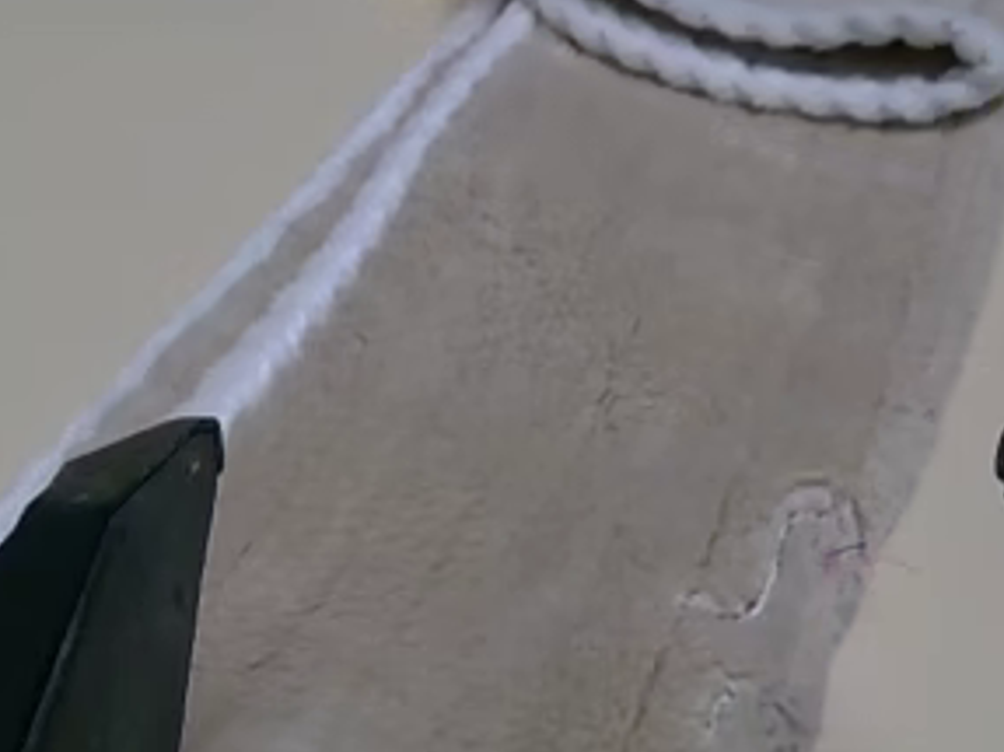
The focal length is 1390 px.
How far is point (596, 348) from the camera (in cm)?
26.0
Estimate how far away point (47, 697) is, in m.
0.080
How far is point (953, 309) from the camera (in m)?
0.271
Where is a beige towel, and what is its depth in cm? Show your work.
Pixel: (575, 372)
Opposite edges: (225, 275), (900, 506)
Size in pixels = sqrt((900 - 225)**2 + (506 - 275)**2) = 713 px
Real size ~ 13.5 cm
Distance from the camera = focal length * real size / size in pixels = 1390 * 13.5 / 713 = 26.3 cm
